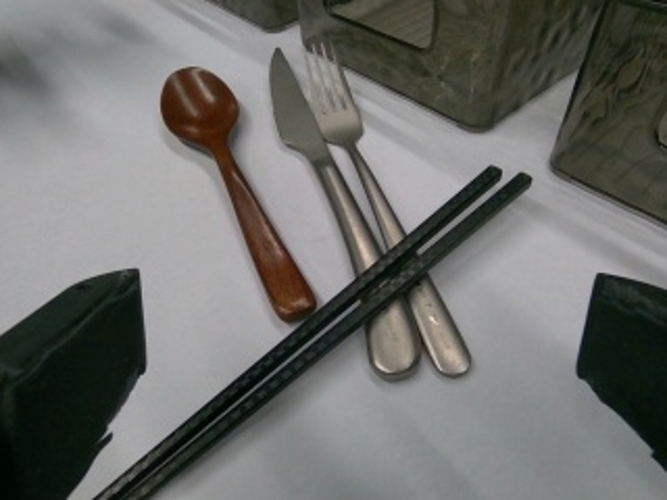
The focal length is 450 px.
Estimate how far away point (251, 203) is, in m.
0.201
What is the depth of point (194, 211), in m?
0.212
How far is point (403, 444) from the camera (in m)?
0.133
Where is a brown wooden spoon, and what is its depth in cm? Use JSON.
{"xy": [199, 105], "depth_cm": 24.2}
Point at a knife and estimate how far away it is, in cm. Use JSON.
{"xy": [392, 338], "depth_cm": 15.4}
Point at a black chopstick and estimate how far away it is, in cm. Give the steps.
Pixel: (397, 273)
Endpoints: (302, 323), (326, 352)
Apparent span = √((326 - 302)² + (352 - 323)²) = 38 px
True span ≈ 1.3 cm
Depth = focal length · true span / apparent span = 450 · 1.3 / 38 = 15.4 cm
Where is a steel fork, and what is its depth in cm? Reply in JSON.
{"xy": [340, 123], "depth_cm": 24.0}
